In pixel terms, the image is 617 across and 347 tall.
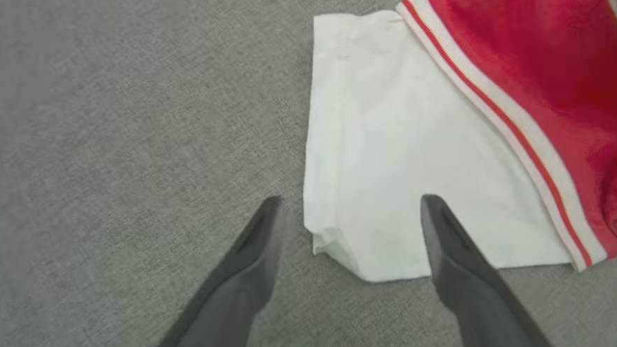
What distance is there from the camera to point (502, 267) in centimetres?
14.6

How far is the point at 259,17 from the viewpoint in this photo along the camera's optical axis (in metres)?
0.191

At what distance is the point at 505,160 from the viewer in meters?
0.159

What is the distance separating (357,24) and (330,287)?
5.31 inches

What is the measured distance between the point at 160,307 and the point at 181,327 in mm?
92

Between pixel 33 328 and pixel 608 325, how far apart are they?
25.3cm

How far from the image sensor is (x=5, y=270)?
0.497 ft

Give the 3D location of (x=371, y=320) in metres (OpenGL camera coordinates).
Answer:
(0.027, -0.062, -0.142)

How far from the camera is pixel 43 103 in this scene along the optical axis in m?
0.178

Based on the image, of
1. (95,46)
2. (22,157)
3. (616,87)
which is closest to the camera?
(616,87)

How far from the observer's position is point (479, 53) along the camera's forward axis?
170 mm

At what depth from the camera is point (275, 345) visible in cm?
14.0

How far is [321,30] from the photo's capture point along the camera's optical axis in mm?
181

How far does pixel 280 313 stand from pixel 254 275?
7.5 cm

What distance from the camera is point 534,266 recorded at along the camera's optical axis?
14.9 cm

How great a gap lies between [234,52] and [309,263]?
0.378 feet

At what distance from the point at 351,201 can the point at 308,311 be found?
0.167 feet

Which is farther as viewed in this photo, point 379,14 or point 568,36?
point 379,14

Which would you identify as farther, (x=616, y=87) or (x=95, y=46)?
(x=95, y=46)

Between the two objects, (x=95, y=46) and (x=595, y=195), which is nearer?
(x=595, y=195)

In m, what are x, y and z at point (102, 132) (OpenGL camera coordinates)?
(-0.098, 0.019, -0.171)

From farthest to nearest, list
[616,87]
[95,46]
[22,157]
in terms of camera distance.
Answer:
[95,46]
[22,157]
[616,87]

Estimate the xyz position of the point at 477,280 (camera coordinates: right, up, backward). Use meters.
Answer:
(0.037, -0.023, -0.070)
